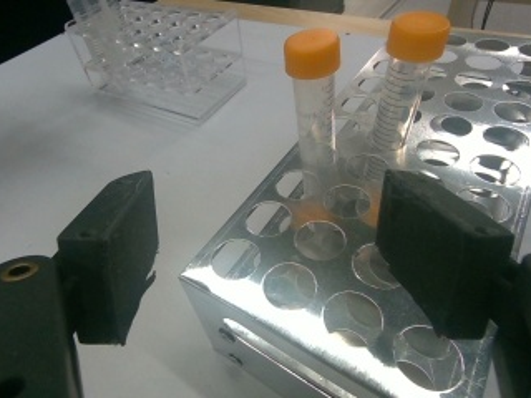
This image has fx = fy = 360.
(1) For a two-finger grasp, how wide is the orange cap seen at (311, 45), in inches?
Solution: 0.8 in
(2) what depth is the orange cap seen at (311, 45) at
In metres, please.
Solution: 0.132 m
